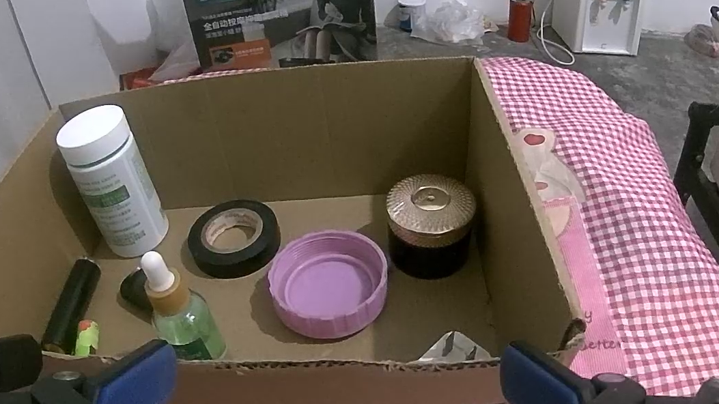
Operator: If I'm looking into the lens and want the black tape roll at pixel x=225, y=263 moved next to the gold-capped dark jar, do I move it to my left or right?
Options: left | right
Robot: left
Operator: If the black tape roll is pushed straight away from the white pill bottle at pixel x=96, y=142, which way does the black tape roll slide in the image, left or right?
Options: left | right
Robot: right
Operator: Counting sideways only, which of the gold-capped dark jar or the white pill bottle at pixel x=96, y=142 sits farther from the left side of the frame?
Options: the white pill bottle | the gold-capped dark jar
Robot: the gold-capped dark jar
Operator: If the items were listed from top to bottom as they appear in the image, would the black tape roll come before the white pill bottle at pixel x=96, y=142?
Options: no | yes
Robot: no
